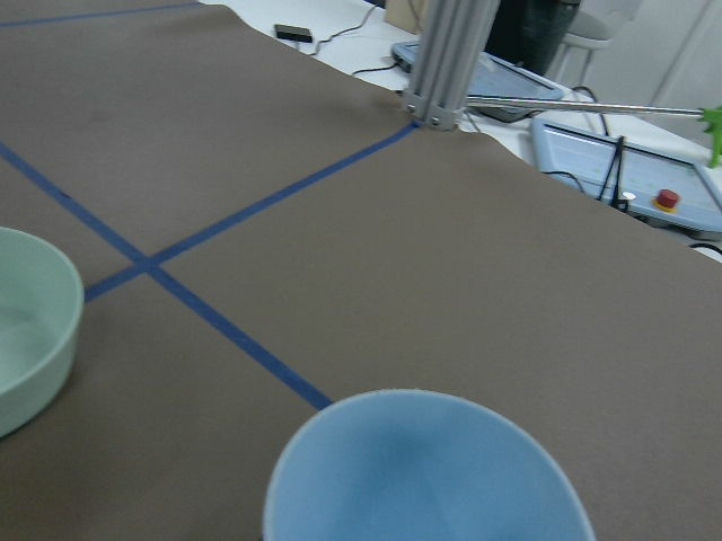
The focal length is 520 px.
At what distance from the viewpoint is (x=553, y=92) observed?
0.992 metres

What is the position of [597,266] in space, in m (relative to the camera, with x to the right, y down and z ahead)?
(0.207, -0.002, 0.455)

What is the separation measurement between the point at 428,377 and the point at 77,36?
0.554 metres

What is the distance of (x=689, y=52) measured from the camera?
1.914 m

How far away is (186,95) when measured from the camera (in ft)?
1.752

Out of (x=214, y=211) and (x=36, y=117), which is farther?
(x=36, y=117)

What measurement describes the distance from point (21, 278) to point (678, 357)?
43.8cm

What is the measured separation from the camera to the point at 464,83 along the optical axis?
0.562 meters

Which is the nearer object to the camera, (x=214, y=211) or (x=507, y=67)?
(x=214, y=211)

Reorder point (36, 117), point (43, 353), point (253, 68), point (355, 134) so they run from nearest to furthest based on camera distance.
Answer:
point (43, 353), point (36, 117), point (355, 134), point (253, 68)

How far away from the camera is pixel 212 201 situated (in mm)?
411

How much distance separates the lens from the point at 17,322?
0.281 m

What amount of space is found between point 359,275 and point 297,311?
0.061m

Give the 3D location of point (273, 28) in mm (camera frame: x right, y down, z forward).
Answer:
(-162, -445, 963)

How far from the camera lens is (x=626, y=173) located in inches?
31.39

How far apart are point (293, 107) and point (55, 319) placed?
361 millimetres

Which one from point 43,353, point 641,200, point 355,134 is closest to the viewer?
point 43,353

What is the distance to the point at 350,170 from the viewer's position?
0.489 metres

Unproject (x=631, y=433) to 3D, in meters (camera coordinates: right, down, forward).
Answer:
(0.168, 0.103, 0.324)

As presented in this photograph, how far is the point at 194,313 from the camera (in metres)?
0.321

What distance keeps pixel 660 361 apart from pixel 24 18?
729 mm

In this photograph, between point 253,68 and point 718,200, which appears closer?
point 253,68

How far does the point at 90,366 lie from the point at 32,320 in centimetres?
4.2
